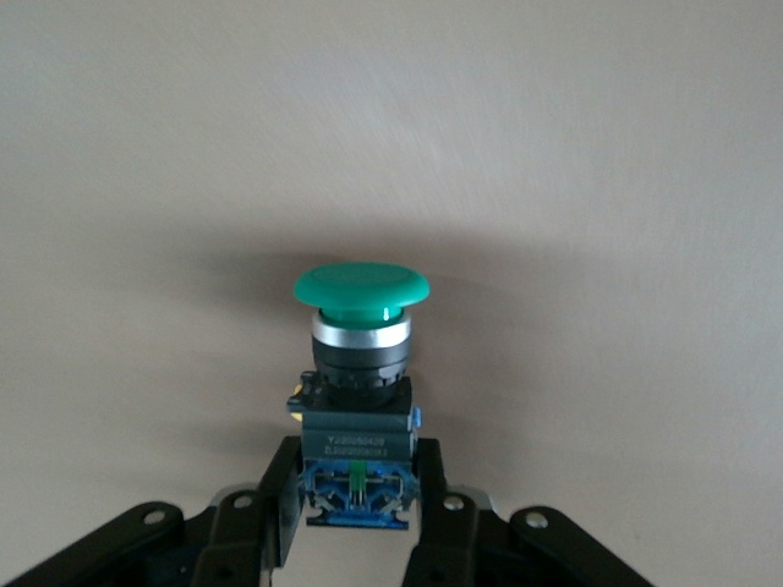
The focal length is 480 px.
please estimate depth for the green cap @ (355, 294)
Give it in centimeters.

About 12.9cm from the camera.

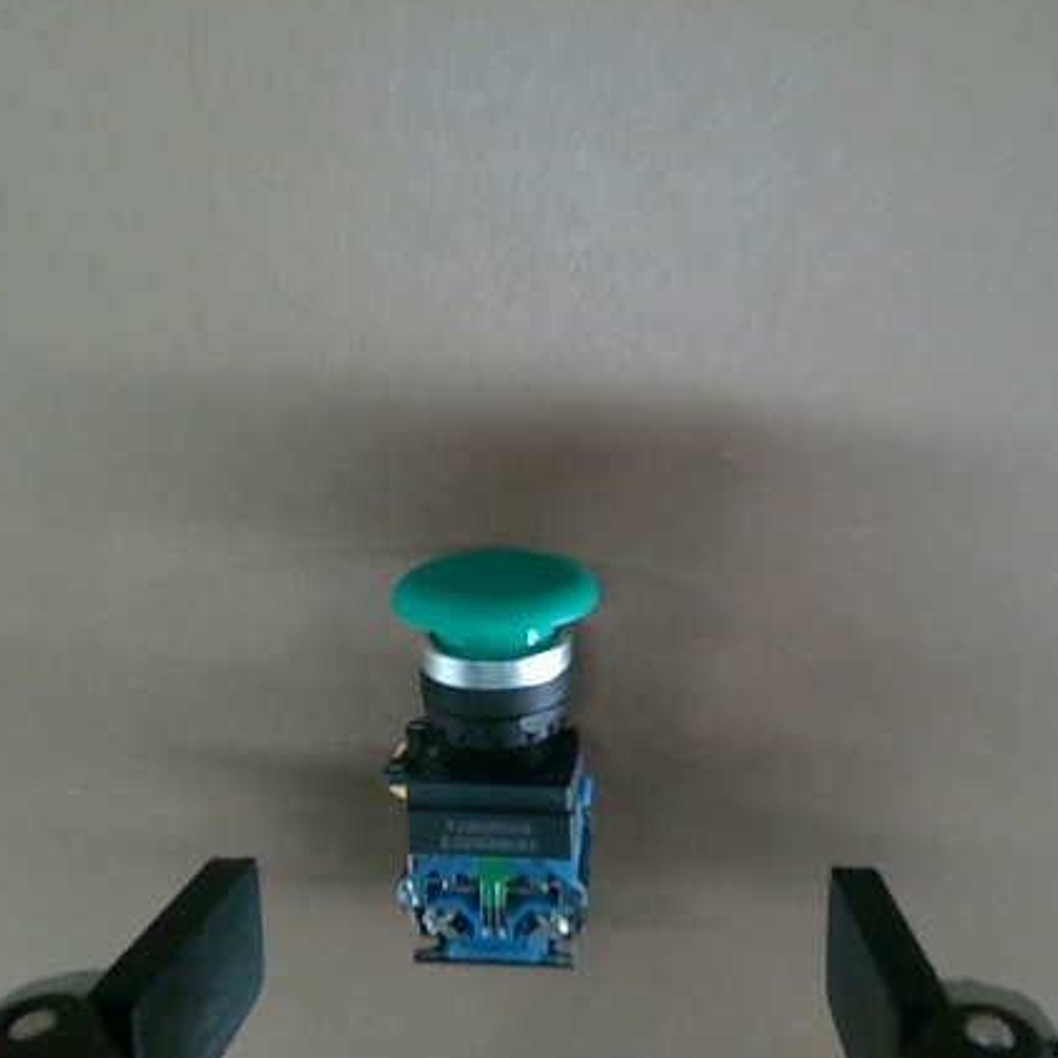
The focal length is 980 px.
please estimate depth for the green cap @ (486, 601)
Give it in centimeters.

About 17.6cm from the camera.

